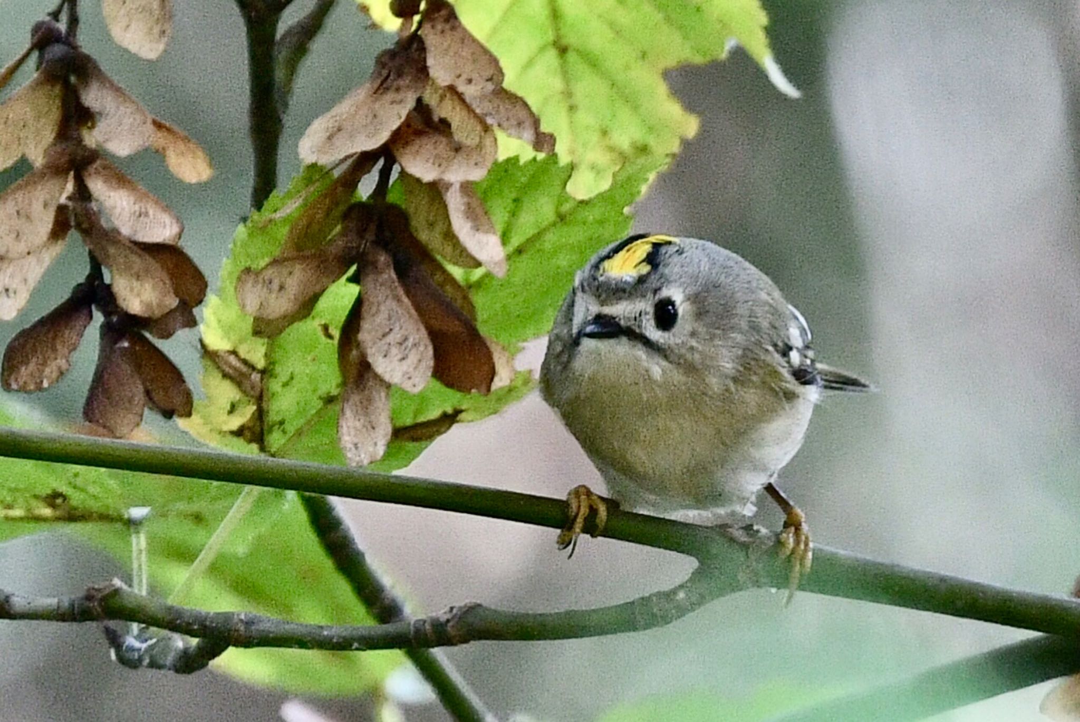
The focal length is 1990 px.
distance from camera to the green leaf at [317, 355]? 313 millimetres
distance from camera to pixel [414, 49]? 287 millimetres
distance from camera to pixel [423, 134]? 283 millimetres
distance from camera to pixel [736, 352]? 456 millimetres
